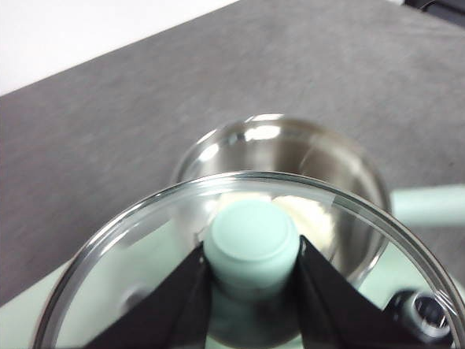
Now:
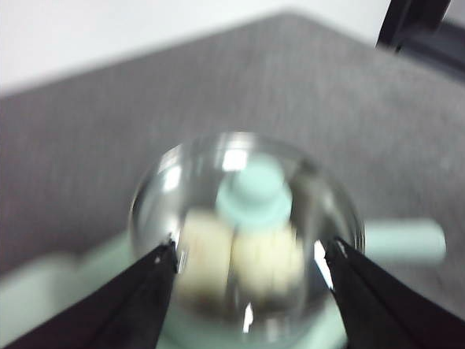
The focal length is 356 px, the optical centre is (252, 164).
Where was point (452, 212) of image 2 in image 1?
out of view
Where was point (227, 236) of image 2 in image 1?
hidden
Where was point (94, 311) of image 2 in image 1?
on the gripper
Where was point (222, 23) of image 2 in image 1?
out of view
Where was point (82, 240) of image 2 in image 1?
hidden
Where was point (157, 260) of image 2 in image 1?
on the gripper
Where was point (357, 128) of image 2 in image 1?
[385, 94]
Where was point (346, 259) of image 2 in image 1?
on the gripper
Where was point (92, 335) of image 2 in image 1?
on the gripper
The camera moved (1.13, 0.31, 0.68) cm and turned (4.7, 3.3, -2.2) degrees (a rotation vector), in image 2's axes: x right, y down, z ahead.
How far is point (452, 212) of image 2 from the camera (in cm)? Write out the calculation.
Match in image 1: out of view, so can't triangulate
Estimated depth ≈ 47.3 cm
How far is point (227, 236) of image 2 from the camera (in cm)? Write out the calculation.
Match in image 1: hidden, so can't triangulate
Estimated depth ≈ 25.9 cm
